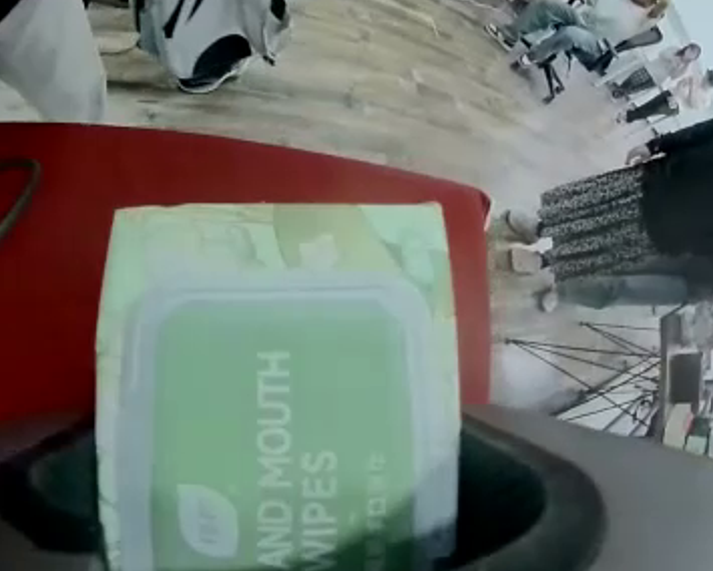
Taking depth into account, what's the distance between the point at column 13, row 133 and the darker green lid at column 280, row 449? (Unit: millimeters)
That's roughly 343 millimeters.

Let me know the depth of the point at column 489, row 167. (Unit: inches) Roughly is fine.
Roughly 64 inches from the viewpoint.

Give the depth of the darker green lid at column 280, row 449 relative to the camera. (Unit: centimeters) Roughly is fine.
Estimated at 6 centimeters.

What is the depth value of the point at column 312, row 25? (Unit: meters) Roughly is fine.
The depth is 1.18 meters.

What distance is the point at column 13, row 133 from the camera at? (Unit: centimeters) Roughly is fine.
That's 14 centimeters.

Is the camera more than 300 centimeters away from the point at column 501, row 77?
No

